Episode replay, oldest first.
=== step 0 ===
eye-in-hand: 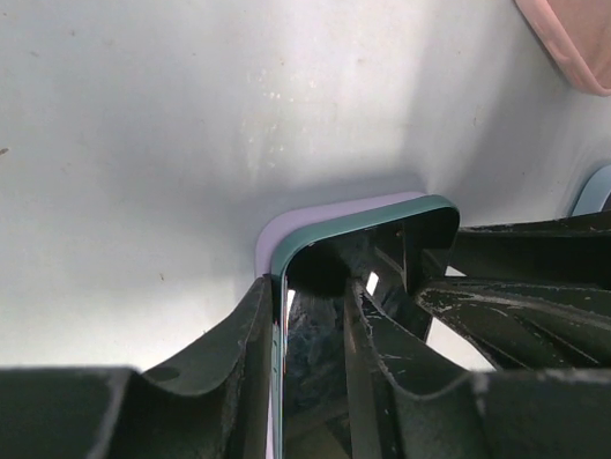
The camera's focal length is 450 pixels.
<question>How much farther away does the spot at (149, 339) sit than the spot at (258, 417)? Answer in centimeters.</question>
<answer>6.4 centimetres</answer>
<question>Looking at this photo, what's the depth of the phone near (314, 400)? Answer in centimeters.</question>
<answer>17.8 centimetres</answer>
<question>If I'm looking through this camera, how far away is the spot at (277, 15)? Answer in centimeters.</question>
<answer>12.3 centimetres</answer>
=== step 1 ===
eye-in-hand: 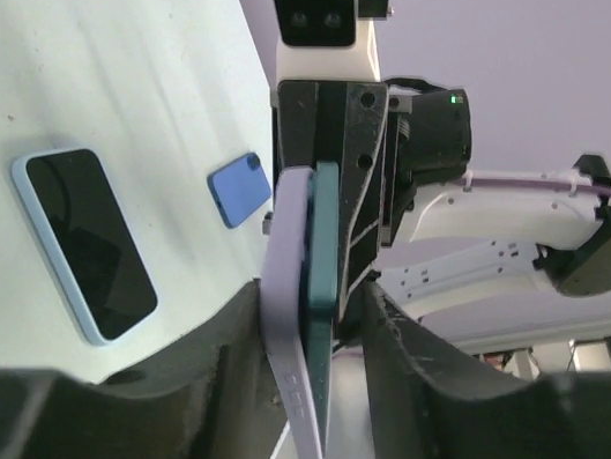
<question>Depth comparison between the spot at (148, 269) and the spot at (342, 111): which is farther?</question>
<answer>the spot at (148, 269)</answer>
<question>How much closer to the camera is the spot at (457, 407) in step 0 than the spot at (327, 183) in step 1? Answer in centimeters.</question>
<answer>12.5 centimetres</answer>
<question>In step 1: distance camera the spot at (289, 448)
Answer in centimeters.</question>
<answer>56.1 centimetres</answer>
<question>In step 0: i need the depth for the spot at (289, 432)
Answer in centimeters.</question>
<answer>18.1 centimetres</answer>
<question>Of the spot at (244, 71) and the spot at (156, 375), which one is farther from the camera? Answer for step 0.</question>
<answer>the spot at (244, 71)</answer>
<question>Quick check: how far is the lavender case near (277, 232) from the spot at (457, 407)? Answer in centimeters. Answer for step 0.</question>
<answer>11.1 centimetres</answer>
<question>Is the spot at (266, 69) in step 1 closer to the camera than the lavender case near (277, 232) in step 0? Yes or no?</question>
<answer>no</answer>
